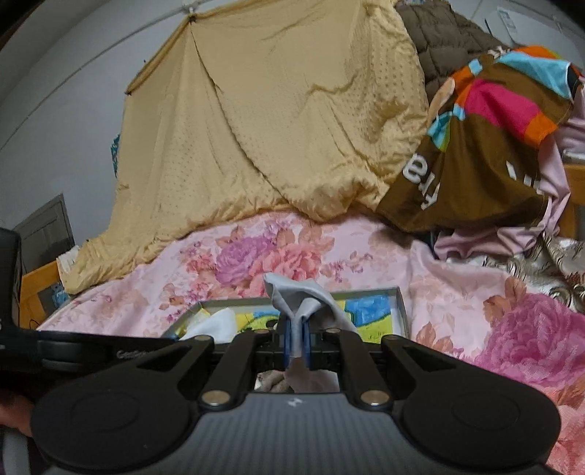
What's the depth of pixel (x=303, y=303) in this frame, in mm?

Approximately 135mm.

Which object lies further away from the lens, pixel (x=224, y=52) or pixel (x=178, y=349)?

Farther: pixel (x=224, y=52)

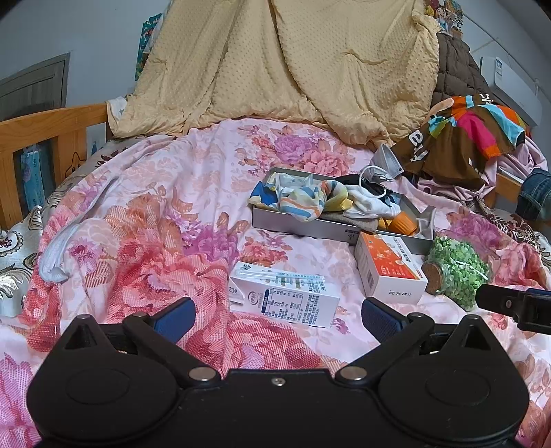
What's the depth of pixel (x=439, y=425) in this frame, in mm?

Approximately 35mm.

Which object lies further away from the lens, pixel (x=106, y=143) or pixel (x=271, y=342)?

Farther: pixel (x=106, y=143)

